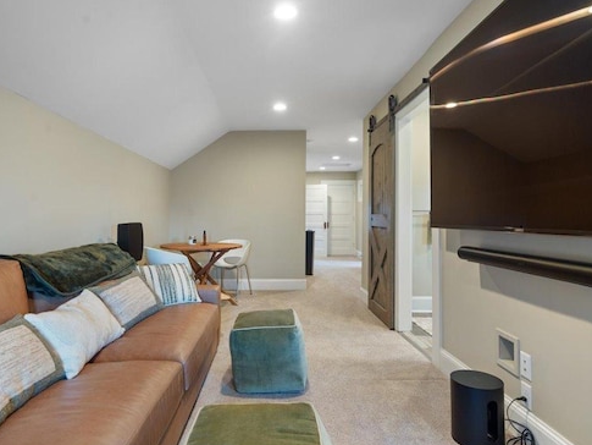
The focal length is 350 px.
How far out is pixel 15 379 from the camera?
3.90 feet

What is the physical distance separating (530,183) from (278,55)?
215 cm

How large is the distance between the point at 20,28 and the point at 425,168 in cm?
405

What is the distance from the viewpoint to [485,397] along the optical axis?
177 centimetres

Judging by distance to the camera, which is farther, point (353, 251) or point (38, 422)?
point (353, 251)

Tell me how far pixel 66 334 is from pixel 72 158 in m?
1.68

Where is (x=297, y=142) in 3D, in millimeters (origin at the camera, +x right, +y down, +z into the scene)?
(1, -1268, 5556)

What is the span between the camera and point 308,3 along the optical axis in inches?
87.0

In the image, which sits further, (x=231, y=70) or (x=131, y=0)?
(x=231, y=70)

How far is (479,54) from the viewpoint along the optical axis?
1.89 m

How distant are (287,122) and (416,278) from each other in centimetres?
274

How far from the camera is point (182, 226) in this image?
5.48 metres

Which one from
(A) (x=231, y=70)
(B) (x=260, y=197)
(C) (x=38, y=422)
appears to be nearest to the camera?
(C) (x=38, y=422)

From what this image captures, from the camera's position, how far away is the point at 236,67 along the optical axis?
315 cm

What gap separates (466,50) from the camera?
200 cm

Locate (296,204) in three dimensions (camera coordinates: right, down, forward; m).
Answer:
(-0.02, -0.29, 5.56)

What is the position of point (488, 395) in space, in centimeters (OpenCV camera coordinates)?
(89, 80, 177)

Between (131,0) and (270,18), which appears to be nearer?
(131,0)

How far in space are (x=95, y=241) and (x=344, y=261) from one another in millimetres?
7122

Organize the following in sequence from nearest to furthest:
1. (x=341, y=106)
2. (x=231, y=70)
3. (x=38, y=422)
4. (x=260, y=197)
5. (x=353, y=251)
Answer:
(x=38, y=422), (x=231, y=70), (x=341, y=106), (x=260, y=197), (x=353, y=251)

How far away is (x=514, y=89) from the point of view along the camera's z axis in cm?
165

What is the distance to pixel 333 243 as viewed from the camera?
407 inches

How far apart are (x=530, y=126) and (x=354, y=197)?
8667 millimetres
